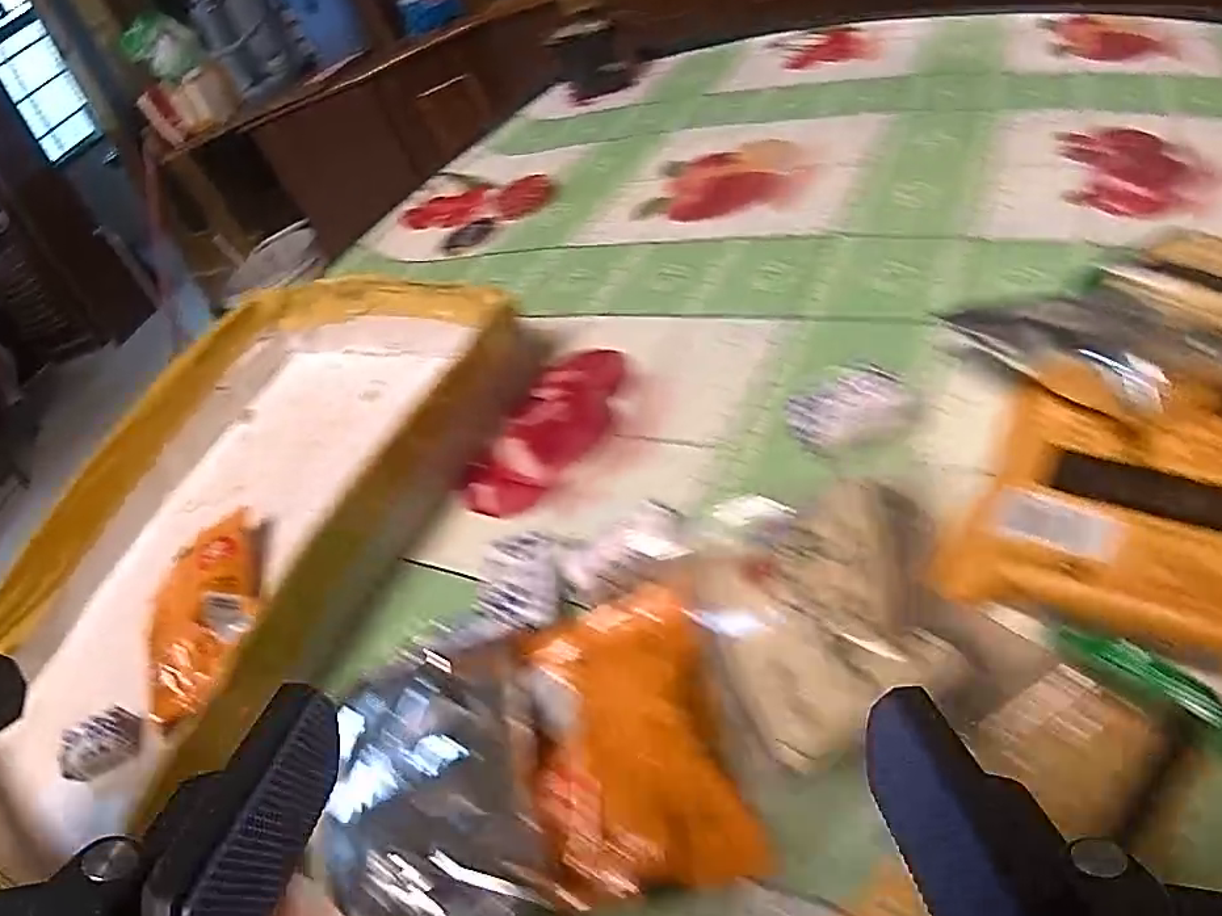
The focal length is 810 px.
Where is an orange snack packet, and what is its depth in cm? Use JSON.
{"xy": [638, 809], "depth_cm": 16.1}
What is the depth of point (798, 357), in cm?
27.6
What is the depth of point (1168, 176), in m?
0.272
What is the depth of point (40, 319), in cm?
334.3
